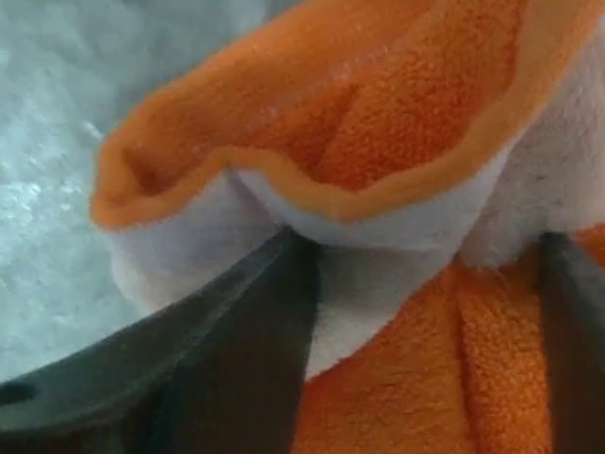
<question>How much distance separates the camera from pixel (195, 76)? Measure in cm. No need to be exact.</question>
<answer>I'd say 13 cm.</answer>
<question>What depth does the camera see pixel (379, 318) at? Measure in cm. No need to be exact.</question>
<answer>It's about 14 cm away.</answer>
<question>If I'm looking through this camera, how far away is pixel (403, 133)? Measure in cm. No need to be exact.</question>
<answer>Roughly 12 cm from the viewpoint.</answer>
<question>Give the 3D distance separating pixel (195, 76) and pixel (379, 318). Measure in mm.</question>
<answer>Close to 49 mm.</answer>
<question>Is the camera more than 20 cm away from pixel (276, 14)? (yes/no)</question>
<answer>No</answer>
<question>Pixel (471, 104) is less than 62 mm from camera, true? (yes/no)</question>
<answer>No</answer>
